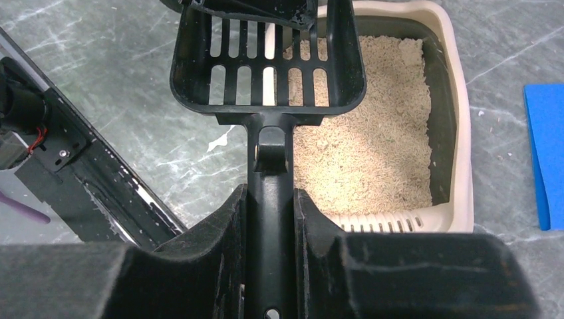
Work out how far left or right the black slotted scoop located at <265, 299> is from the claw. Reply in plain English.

Something like 0.3 cm to the left.

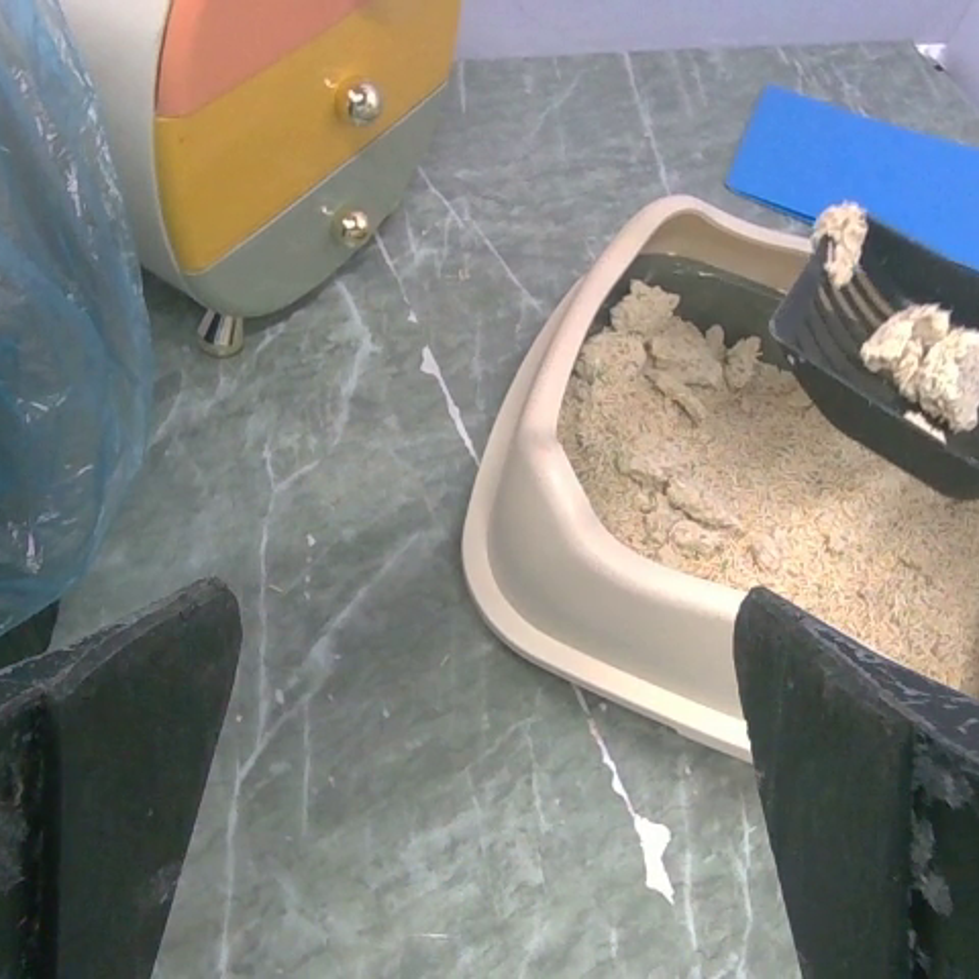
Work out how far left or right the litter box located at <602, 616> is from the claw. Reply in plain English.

Something like 4.1 cm to the right.

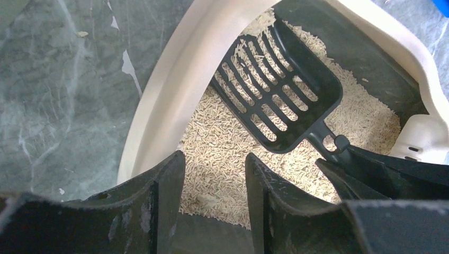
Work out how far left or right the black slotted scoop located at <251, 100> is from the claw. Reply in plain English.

Something like 3.4 cm to the right.

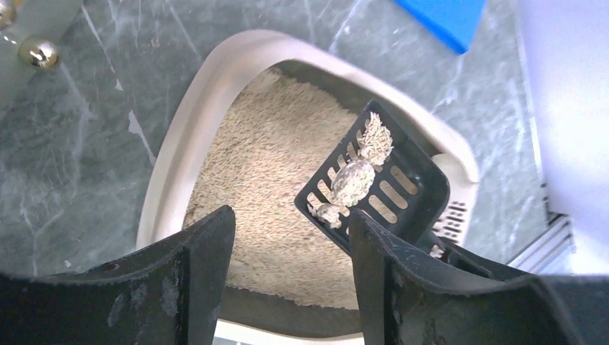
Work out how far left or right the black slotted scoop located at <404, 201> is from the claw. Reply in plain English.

Something like 9.2 cm to the right.

